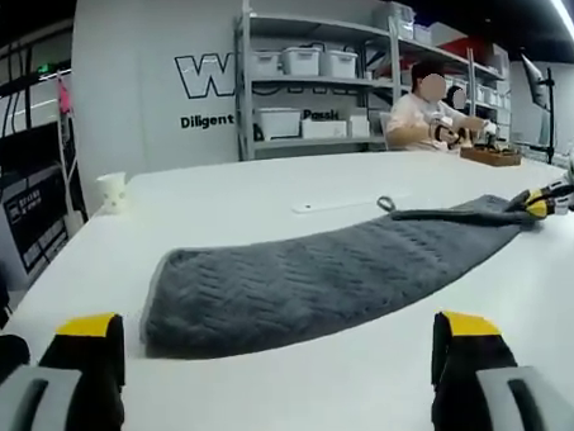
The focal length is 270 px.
The distance of the white table near (284, 415) from the towel near (328, 283) is about 158 mm.
The picture puts the towel near (328, 283) at a depth of 285 mm.
Point (355, 123) lies at roughly 2600 mm from the camera.
The 3D distance between point (183, 6) and point (61, 133) comes to 1747 mm.
Along the camera's viewing axis, the white table near (284, 415) is 147 mm out.
Measured from the camera, point (294, 412) is 149 mm away.
The range offset of point (183, 6) beyond point (502, 237) is 1607 mm.
